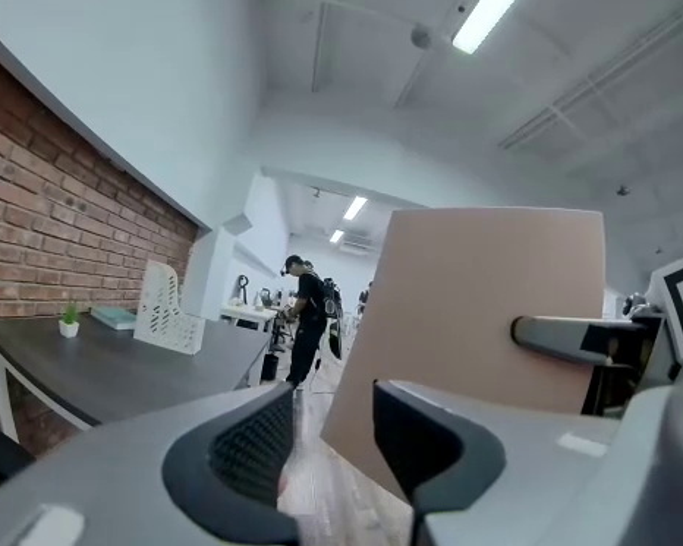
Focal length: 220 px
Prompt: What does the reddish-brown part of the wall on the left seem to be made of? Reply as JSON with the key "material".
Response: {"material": "brick"}

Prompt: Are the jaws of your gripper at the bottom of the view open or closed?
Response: The gripper's jaws are open.

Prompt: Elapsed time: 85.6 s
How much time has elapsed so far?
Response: 85.6 s

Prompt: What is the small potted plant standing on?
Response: A dark tabletop

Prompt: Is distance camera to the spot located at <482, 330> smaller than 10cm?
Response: no

